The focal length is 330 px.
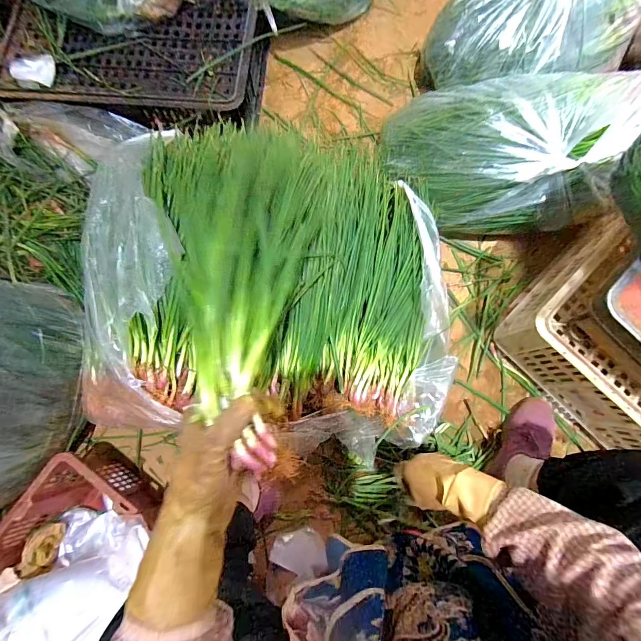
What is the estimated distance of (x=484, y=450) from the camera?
67.1 cm

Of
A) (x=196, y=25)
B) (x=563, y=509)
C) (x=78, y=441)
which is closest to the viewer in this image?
(x=563, y=509)

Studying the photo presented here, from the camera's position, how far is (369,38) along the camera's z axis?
0.913 metres

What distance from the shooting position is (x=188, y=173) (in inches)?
19.84

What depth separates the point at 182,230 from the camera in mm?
495

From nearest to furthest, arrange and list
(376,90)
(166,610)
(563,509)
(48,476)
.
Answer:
(166,610)
(563,509)
(48,476)
(376,90)

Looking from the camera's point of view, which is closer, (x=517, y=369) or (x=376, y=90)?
(x=517, y=369)

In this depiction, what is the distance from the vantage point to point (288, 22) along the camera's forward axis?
2.679ft

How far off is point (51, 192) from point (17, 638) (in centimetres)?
83.4

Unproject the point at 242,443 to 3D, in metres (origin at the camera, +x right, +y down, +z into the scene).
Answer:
(-0.063, 0.099, 0.261)

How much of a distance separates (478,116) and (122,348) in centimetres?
74.6

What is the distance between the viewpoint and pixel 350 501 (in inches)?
26.05

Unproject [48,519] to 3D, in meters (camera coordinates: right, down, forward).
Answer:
(-0.537, 0.392, 0.642)

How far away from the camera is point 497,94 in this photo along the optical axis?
2.037 ft

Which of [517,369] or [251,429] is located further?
[517,369]

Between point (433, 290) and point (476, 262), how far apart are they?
0.179m

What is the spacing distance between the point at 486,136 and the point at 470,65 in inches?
10.26

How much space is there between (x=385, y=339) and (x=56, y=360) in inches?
24.04

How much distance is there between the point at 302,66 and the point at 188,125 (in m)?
0.415

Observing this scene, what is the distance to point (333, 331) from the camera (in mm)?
619

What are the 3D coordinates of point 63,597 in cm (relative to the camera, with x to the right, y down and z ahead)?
(-40.2, 43.4, 50.9)

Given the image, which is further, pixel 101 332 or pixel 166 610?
pixel 101 332

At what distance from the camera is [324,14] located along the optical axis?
80.0 cm
